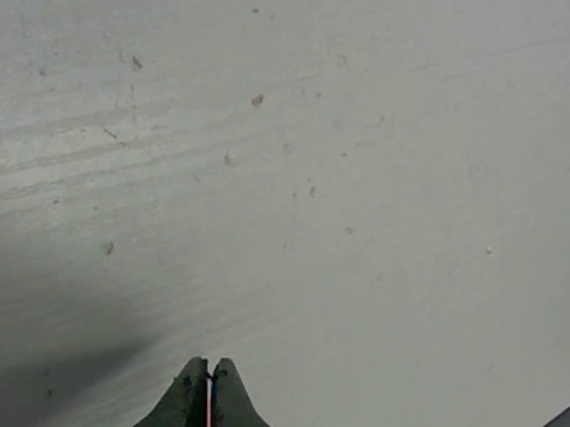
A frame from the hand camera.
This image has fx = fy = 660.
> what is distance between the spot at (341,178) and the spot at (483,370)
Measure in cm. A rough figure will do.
13 cm.
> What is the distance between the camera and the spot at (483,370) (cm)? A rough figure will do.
27 cm.
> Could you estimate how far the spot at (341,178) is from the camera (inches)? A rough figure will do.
7 in.
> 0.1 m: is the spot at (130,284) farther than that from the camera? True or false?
True.
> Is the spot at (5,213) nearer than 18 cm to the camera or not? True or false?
True.
